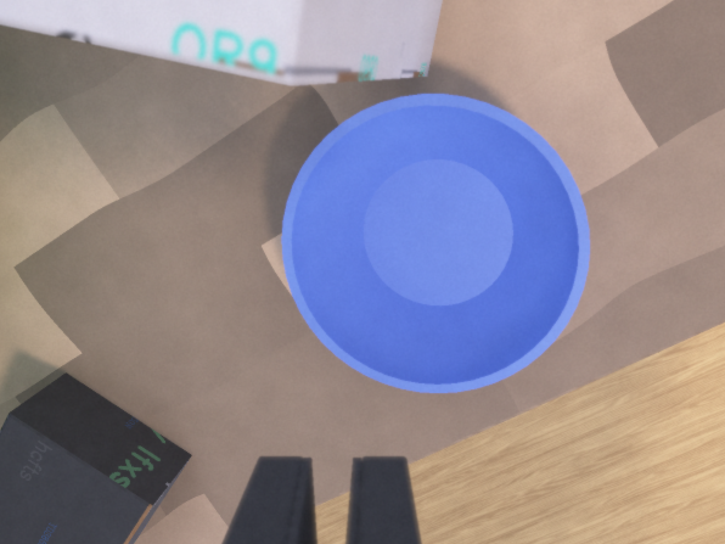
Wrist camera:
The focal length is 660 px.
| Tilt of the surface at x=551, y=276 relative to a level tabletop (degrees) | 55° |
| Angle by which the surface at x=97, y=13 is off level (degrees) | 0° |
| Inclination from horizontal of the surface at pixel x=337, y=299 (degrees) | 54° |
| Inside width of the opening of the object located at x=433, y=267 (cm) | 9 centimetres |
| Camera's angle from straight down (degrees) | 20° |
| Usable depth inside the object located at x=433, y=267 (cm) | 3 centimetres |
